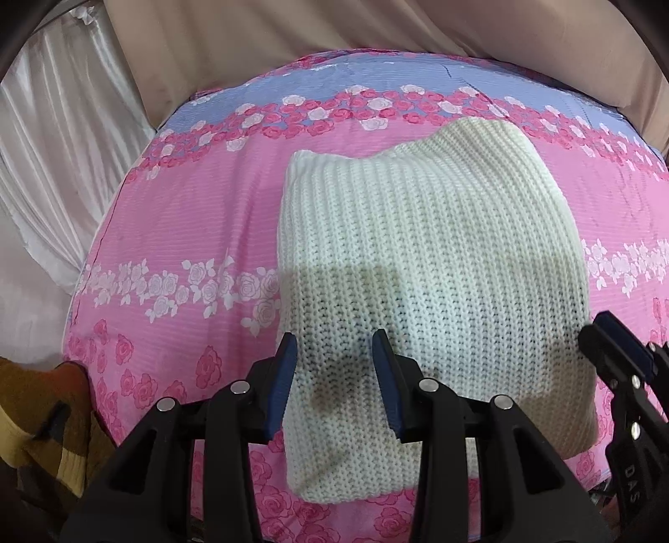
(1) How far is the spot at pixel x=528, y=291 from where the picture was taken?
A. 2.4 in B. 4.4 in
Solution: B
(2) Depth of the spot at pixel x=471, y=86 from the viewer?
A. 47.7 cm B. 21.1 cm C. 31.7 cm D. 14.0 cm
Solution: C
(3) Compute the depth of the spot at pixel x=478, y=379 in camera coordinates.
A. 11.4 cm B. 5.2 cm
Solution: A
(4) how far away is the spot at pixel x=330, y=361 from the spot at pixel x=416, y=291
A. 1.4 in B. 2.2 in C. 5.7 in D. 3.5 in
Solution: B
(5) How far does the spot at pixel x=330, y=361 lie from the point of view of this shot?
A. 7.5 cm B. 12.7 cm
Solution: B
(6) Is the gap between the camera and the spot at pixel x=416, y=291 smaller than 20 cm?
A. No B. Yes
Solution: B
